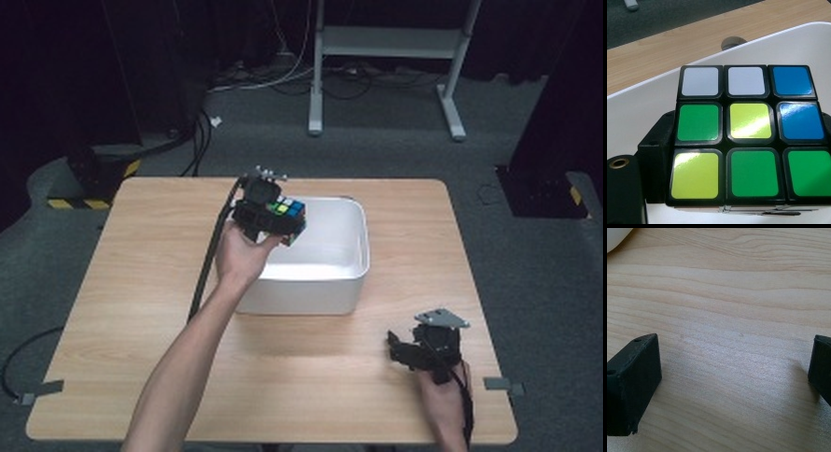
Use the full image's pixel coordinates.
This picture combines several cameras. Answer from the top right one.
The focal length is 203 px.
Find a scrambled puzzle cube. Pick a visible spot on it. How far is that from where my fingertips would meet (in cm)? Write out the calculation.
Where the fingertips would meet: at (740, 125), depth ≈ 11.4 cm
Scrambled puzzle cube: at (747, 135), depth ≈ 7.8 cm
Ahead = object depth - fingertip depth = 7.8 - 11.4 = -3.6 cm
Right of the fingertips ≈ 0.0 cm
Down from the fingertips ≈ 0.2 cm
Straight-line distance = sqrt(ahead^2 + right^2 + down^2) = sqrt((-3.6)^2 + 0.0^2 + 0.2^2) = 3.6 cm
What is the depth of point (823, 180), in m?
0.069
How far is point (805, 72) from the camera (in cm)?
9.4
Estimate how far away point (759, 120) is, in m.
0.081
